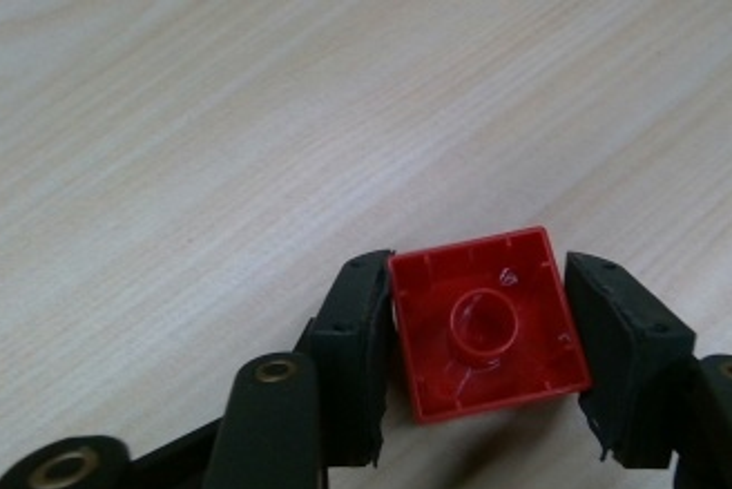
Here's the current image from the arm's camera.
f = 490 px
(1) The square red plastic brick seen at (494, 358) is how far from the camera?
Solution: About 0.08 metres.
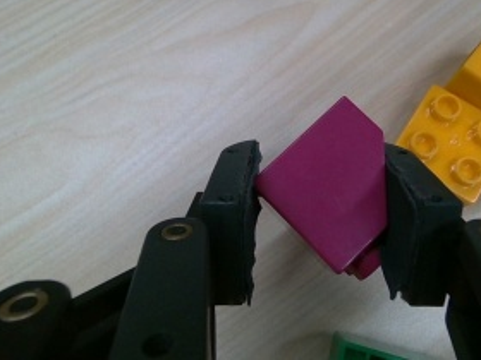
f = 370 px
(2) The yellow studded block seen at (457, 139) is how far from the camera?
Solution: About 0.13 metres.
